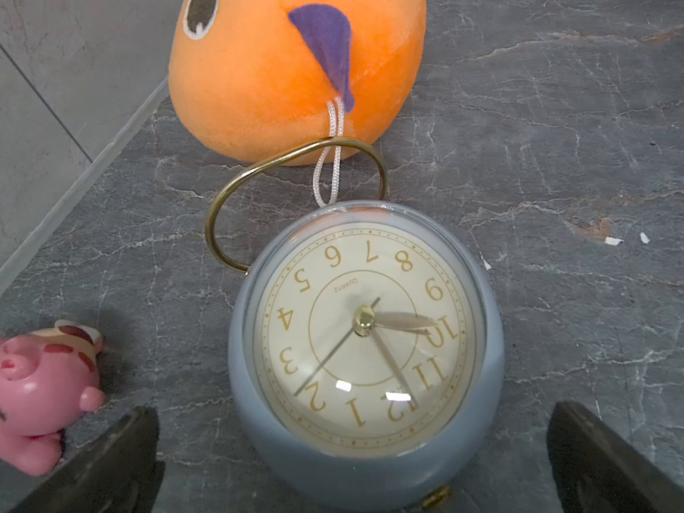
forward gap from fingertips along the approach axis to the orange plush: 9 centimeters
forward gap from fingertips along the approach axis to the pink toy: 3 centimeters
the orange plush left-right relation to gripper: Left
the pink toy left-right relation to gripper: Left
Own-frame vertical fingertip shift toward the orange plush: Up
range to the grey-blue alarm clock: 12 centimeters
